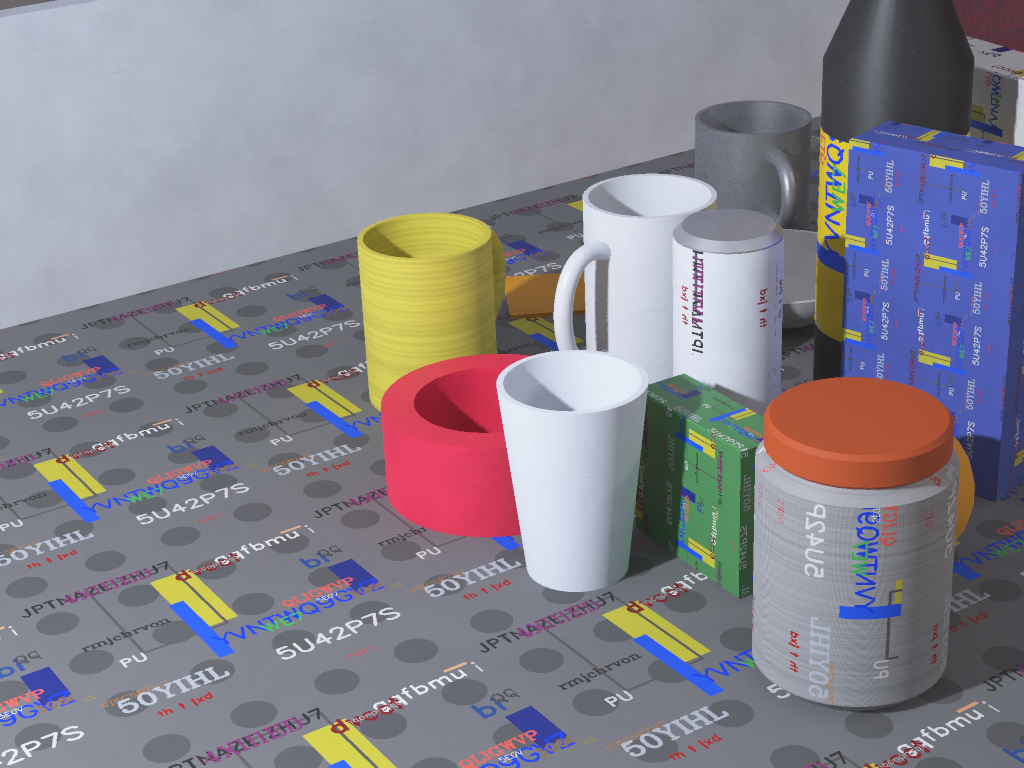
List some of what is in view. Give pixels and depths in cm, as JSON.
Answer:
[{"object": "mug", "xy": [757, 158], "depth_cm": 121.5}, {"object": "cup", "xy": [574, 462], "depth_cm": 82.0}]

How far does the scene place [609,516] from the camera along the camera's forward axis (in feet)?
2.756

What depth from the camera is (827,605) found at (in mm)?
740

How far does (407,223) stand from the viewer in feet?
3.435

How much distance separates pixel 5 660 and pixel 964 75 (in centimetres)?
53.8

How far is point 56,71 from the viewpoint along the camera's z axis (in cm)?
123.7

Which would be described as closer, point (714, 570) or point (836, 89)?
point (714, 570)

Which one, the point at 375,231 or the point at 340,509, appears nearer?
the point at 340,509

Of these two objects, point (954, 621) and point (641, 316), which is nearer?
point (954, 621)

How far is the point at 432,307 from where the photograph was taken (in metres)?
0.995

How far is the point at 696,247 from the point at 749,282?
3.0 centimetres

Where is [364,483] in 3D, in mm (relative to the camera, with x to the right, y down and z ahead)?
(-75, 51, 961)

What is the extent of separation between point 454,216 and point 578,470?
0.264 m

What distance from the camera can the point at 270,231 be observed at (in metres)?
1.369

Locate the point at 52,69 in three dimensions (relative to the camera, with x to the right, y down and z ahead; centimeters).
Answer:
(-30.2, -20.7, 123.5)

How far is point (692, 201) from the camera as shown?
103.4cm

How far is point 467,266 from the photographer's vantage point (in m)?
0.995

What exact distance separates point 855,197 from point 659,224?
0.371 feet
